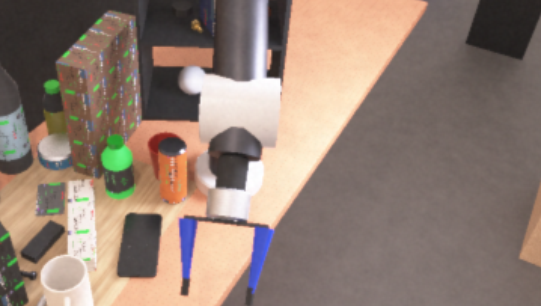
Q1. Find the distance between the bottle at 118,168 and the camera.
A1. Roughly 115.5 cm from the viewpoint.

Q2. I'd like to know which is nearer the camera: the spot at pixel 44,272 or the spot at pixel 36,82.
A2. The spot at pixel 44,272 is closer to the camera.

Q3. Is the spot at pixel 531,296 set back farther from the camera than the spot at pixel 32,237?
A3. yes

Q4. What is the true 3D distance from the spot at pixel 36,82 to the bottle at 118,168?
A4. Around 73.1 cm.

